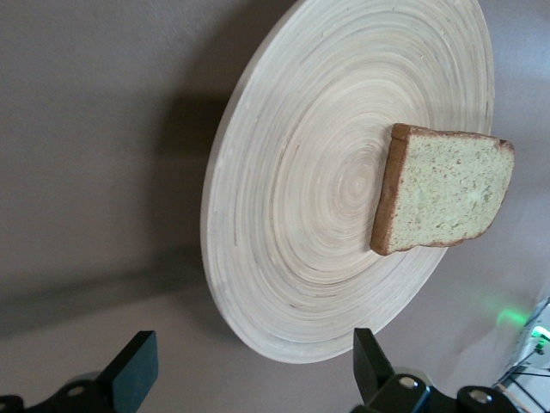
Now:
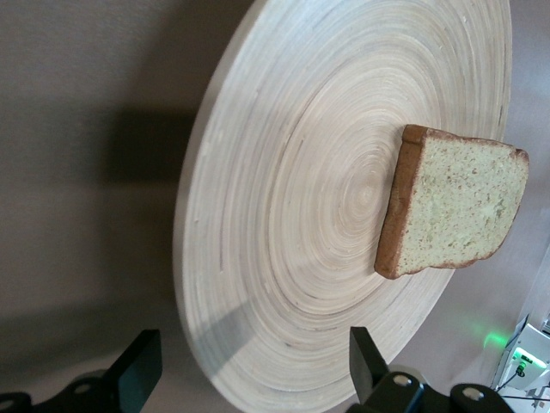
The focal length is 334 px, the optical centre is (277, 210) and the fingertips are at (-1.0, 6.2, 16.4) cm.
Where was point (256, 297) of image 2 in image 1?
[264, 267]
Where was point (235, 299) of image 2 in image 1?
[247, 268]
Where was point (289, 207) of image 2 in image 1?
[289, 197]
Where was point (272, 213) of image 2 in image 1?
[276, 202]
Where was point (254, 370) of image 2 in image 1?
[264, 322]
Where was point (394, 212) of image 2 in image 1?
[385, 199]
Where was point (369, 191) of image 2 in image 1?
[361, 181]
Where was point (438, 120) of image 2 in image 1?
[426, 118]
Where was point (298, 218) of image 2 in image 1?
[298, 206]
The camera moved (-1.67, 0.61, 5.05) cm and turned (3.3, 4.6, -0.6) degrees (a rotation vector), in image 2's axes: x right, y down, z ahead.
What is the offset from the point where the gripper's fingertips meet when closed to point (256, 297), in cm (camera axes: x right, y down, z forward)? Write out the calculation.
In image 1: (264, 267)
Lens distortion: small
Corrected for the turn = (264, 267) rotated by (-3.3, -4.6, 0.6) degrees = (236, 287)
Disparity in x = 236 − 256 = -20 px
Pixels from centre = 236 − 277 = -41 px
Depth = (focal length × move right − pixels from centre × move ahead) / disparity = (334 × (-1.67) − (-41) × 5.05) / (-20) = (-557.78 − (-207.05)) / (-20) = -350.73 / (-20) = 17.5 cm
Right of the camera = (x − centre x) × depth / focal length = (256 − 277) × 17.5 / 334 = -1.1 cm
Down from the camera = (y − centre y) × depth / focal length = (297 − 210) × 17.5 / 334 = 4.6 cm
Offset = (right, down, depth) − fingertips = (-1.1, 4.6, 17.5) − (-1.0, 6.2, 16.4) = (-0.1, -1.6, 1.1) cm
Between the fingers? maybe
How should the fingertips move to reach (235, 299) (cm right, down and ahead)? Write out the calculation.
In image 1: (247, 268)
Lens distortion: small
Corrected for the turn = (247, 268) rotated by (-3.3, -4.6, 0.6) degrees = (218, 288)
Disparity in x = 218 − 235 = -17 px
Pixels from centre = 218 − 277 = -59 px
Depth = (focal length × move right − pixels from centre × move ahead) / disparity = (334 × (-1.67) − (-59) × 5.05) / (-17) = (-557.78 − (-297.95)) / (-17) = -259.83 / (-17) = 15.3 cm
Right of the camera = (x − centre x) × depth / focal length = (235 − 277) × 15.3 / 334 = -1.9 cm
Down from the camera = (y − centre y) × depth / focal length = (299 − 210) × 15.3 / 334 = 4.1 cm
Offset = (right, down, depth) − fingertips = (-1.9, 4.1, 15.3) − (-1.0, 6.2, 16.4) = (-0.9, -2.1, -1.1) cm
Between the fingers? no
